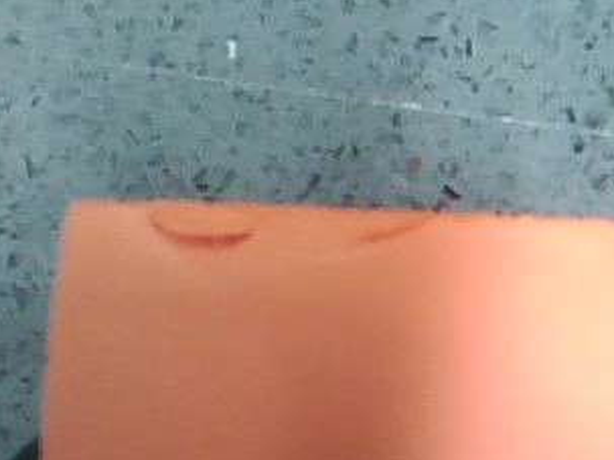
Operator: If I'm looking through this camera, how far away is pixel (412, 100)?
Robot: 0.163 meters
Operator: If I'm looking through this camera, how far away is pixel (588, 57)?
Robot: 0.159 meters
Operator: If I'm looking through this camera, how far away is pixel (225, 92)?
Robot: 0.169 meters
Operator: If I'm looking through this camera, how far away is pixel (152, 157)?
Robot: 0.169 meters
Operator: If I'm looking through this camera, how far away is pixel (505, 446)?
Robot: 0.091 meters
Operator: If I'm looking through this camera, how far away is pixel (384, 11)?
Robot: 0.167 meters
